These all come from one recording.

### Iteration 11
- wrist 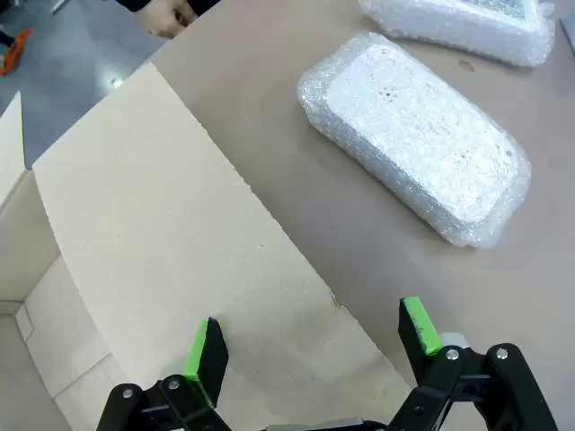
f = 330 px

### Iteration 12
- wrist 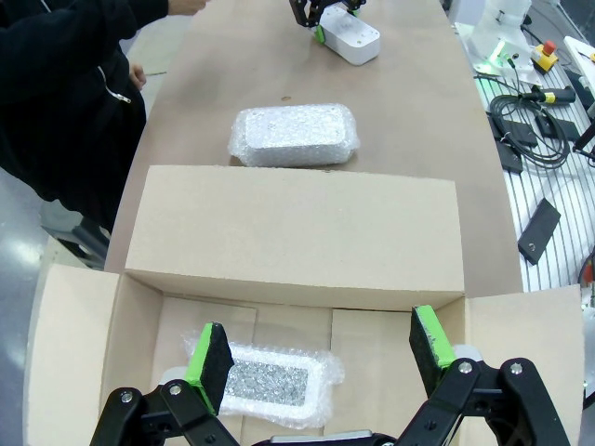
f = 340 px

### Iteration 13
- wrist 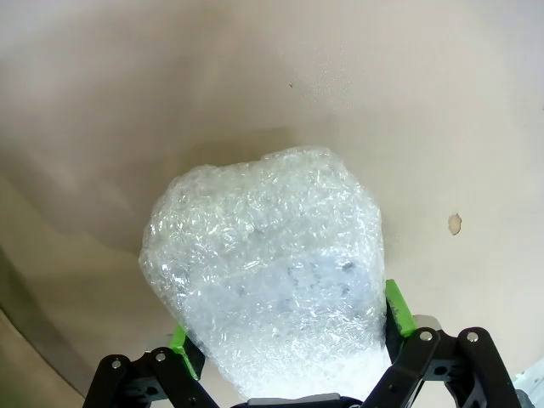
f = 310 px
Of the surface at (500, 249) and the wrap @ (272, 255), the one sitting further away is the surface at (500, 249).
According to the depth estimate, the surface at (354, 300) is 10.2 centimeters from the camera.
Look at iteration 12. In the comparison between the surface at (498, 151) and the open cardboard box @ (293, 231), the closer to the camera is the open cardboard box @ (293, 231).
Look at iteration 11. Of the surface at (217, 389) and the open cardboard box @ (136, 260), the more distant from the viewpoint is the open cardboard box @ (136, 260).
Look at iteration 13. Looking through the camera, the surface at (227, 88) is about 11.6 centimeters away.
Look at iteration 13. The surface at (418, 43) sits 11.0 centimeters from the camera.
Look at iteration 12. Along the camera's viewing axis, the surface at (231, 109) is 52.3 centimeters out.
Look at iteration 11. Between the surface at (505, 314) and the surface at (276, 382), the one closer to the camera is the surface at (276, 382).
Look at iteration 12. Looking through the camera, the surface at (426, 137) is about 49.1 centimeters away.
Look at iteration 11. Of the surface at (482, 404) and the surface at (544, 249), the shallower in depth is the surface at (482, 404).
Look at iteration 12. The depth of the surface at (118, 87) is 57.6 centimeters.
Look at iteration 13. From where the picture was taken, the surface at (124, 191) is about 13.2 centimeters away.
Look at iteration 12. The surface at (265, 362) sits 32.7 centimeters from the camera.
